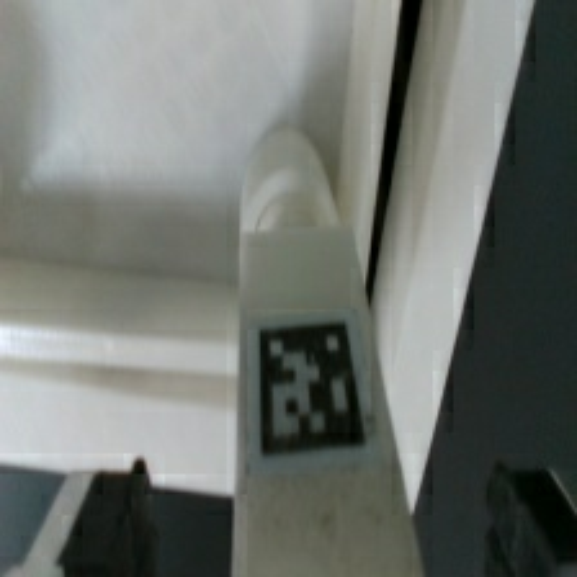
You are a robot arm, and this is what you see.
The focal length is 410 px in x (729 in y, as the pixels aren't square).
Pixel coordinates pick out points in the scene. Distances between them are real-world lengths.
| Euclidean the spot at pixel (338,390)–the spot at pixel (434,488) | 13.6 cm |
| Euclidean the spot at pixel (261,209)–the spot at pixel (501,189) | 9.8 cm |
| Euclidean the spot at pixel (94,207)–the spot at pixel (544,392) | 19.8 cm |
| depth reading for the spot at pixel (338,390) | 8.3 cm |
| viewer distance to the spot at pixel (526,91) | 15.0 cm |
| closest between the spot at pixel (261,209) and the spot at pixel (94,207) | the spot at pixel (261,209) |
